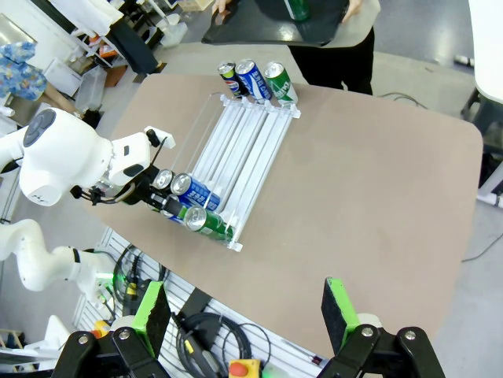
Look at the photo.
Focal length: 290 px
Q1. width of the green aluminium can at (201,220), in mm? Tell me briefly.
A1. To fit around the green aluminium can at (201,220), the fingers should spread 47 mm.

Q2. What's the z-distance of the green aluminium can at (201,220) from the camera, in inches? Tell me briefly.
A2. Measured from the camera, the green aluminium can at (201,220) is 21.5 in away.

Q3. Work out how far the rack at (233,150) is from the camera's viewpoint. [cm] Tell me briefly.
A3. The camera sees the rack at (233,150) at a depth of 74.4 cm.

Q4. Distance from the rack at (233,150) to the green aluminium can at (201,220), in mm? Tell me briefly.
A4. distance from the green aluminium can at (201,220) to the rack at (233,150) is roughly 264 mm

